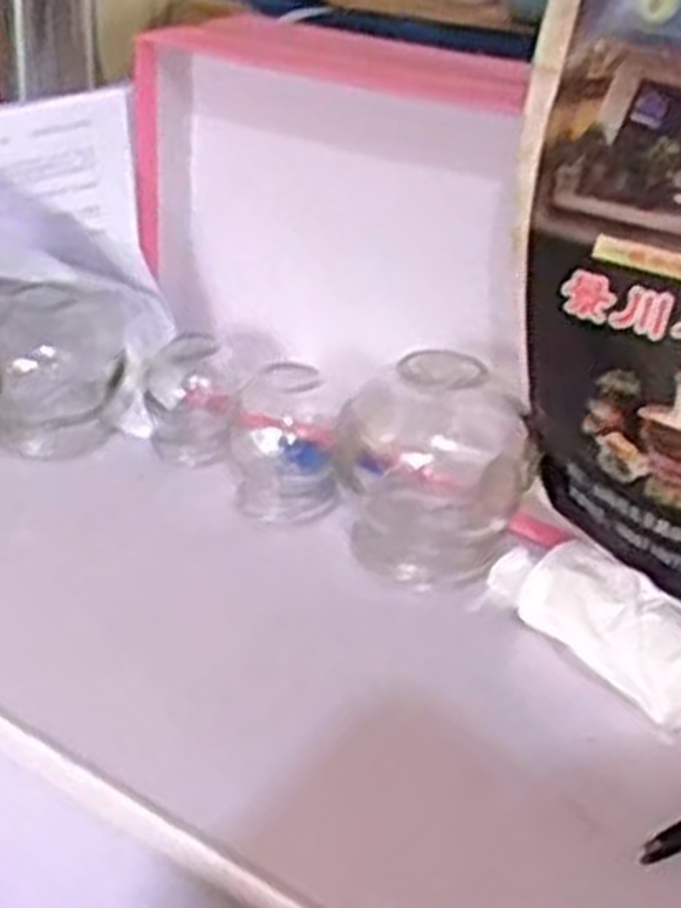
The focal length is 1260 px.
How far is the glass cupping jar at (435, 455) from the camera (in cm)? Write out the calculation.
Endpoints: (435, 349), (435, 588)
Actual size ≈ 11.4 cm
Size in pixels = 588 − 349 = 239 px
Depth = focal length × actual size / size in pixels = 1260 × 11.4 / 239 = 60.1 cm
